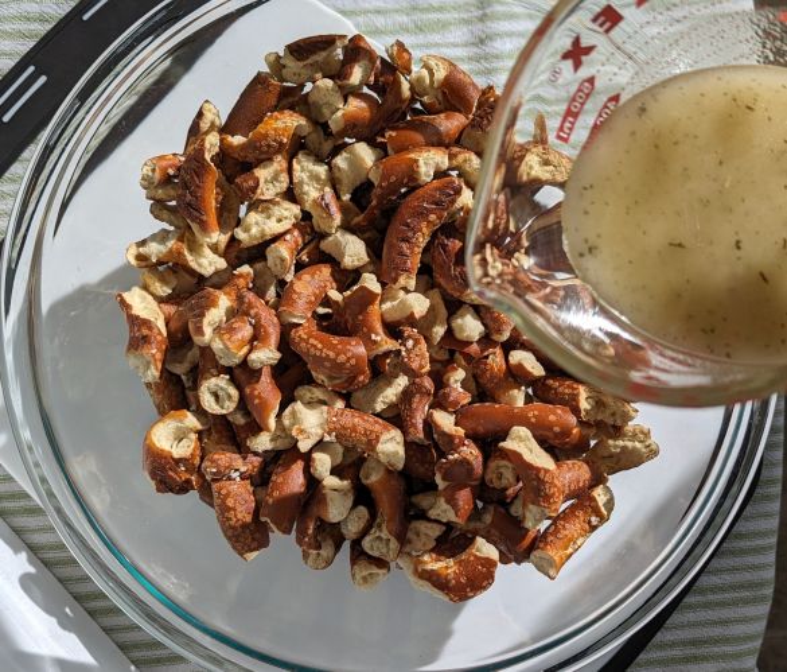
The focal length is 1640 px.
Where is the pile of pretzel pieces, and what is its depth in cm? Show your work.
Location: (359, 334)
Opposite edges: (242, 92), (484, 589)
Apparent size = √((484 − 242)² + (589 − 92)²) = 553 px
Actual size ≈ 18.2 cm
Distance = focal length × actual size / apparent size = 1640 × 18.2 / 553 = 54.0 cm
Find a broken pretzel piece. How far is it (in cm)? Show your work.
Location: (416, 229)
Opposite edges: (386, 282), (448, 177)
Apparent size = √((448 − 386)² + (282 − 177)²) = 122 px
Actual size ≈ 3.9 cm
Distance = focal length × actual size / apparent size = 1640 × 3.9 / 122 = 52.4 cm
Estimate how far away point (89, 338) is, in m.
0.586
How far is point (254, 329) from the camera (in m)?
0.532
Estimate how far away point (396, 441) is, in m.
0.532
